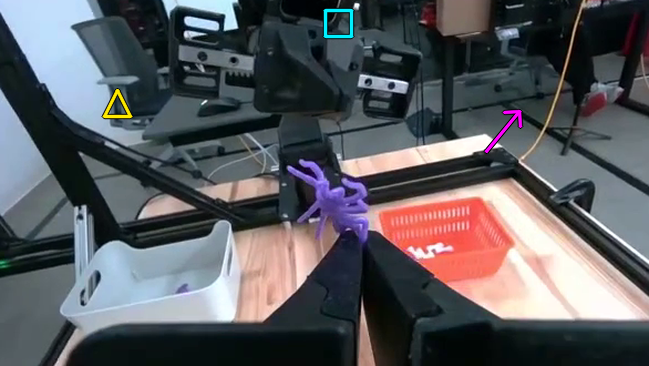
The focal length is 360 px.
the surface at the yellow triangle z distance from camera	8 feet
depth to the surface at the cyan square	1 foot
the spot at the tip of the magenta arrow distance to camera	9 feet
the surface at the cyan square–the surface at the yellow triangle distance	8 feet
